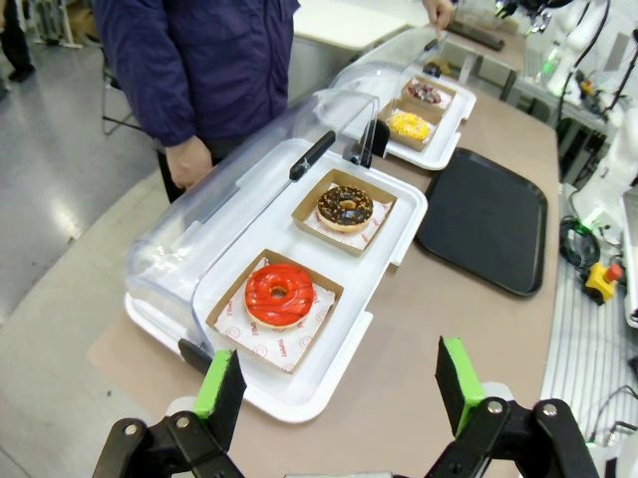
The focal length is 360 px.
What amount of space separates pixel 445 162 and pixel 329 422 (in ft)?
1.785

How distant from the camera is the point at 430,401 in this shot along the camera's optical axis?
1.428 feet

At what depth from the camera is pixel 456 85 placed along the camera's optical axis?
3.112 ft

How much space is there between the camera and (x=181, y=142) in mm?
535

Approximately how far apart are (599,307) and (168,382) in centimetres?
92.0

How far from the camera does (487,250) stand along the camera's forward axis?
23.57 inches

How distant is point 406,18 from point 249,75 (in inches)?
50.65

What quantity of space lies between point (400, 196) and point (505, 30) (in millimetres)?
2265

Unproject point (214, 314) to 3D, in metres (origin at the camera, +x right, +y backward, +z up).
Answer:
(-0.147, -0.455, -0.074)

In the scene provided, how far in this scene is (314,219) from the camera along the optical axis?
0.579 metres

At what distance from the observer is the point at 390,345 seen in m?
0.481

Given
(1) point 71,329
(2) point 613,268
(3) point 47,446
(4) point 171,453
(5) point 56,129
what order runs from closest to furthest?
(4) point 171,453 < (2) point 613,268 < (3) point 47,446 < (1) point 71,329 < (5) point 56,129

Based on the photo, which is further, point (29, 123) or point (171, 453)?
point (29, 123)

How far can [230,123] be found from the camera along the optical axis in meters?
0.618

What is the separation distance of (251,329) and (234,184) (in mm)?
229

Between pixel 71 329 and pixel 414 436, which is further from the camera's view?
pixel 71 329

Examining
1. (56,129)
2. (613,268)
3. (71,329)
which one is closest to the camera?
(613,268)

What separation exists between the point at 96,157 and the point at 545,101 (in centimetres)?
254.9

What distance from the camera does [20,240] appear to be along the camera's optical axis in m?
1.381

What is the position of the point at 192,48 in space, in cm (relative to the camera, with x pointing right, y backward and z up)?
(-21.3, -48.2, 33.6)

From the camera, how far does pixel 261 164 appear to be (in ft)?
1.980

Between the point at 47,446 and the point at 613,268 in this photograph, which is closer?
the point at 613,268

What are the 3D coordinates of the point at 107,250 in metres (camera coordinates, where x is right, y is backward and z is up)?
(-0.986, -1.417, 0.033)
